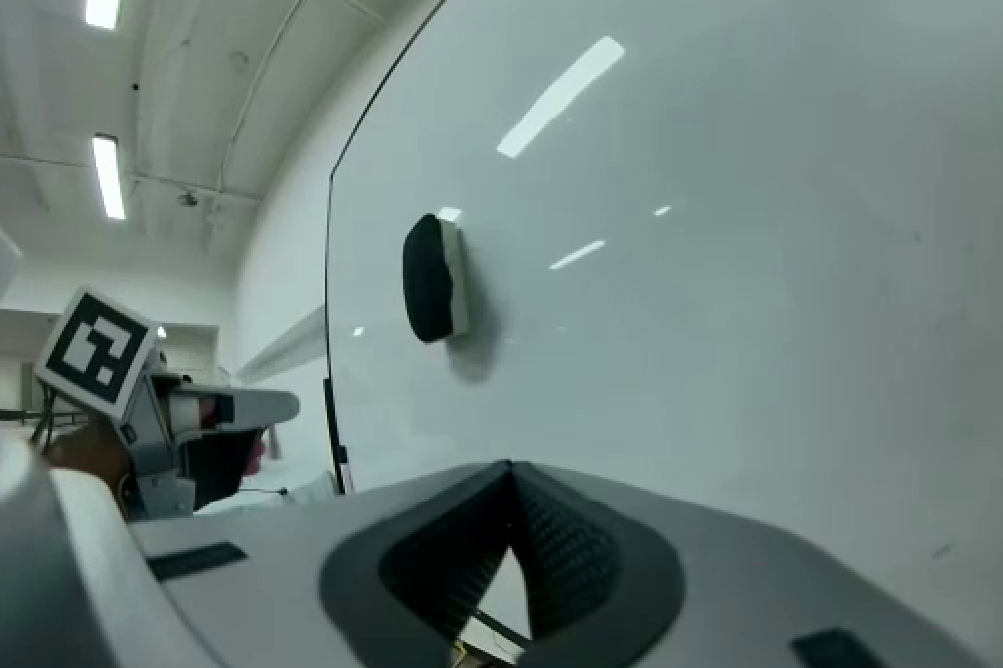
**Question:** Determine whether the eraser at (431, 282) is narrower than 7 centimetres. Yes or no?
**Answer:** Yes

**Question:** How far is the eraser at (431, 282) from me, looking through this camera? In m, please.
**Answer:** The depth is 0.247 metres.

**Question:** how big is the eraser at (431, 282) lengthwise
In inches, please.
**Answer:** Somewhere around 4.4 inches.

